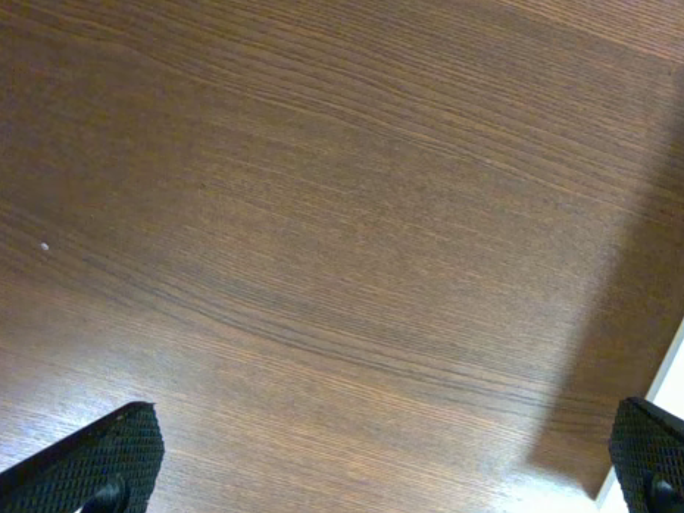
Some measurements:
Where along the depth axis is the surface at x=405, y=453, counting from the camera? Roughly is fine. -> about 36 centimeters
Where along the depth axis is the surface at x=77, y=381, counting from the camera? Roughly is fine. -> about 37 centimeters
Where along the depth axis is the surface at x=458, y=497, counting from the camera? Roughly is fine. -> about 36 centimeters
Where along the depth axis is the surface at x=411, y=175, counting from the camera? Roughly is fine. -> about 33 centimeters
